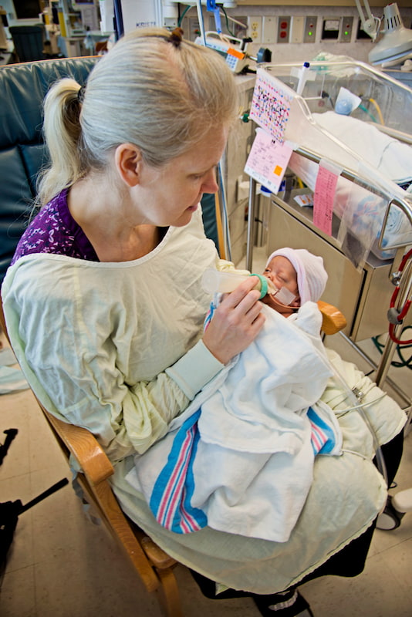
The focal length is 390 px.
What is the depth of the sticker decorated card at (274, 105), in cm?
155.2
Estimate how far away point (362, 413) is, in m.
1.041
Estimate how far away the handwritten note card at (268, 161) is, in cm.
166.1
